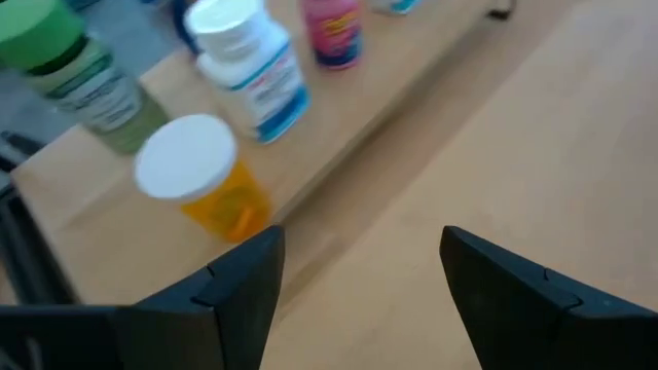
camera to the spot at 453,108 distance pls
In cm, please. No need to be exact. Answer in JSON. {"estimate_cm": 27}
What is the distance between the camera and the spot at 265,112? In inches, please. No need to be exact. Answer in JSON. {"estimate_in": 8}
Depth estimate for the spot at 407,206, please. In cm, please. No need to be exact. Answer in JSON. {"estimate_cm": 24}
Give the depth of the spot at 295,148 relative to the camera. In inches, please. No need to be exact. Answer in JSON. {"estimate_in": 9}
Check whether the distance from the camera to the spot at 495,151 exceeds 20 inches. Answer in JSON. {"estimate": false}
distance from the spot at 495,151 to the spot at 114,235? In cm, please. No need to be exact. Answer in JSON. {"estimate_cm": 27}
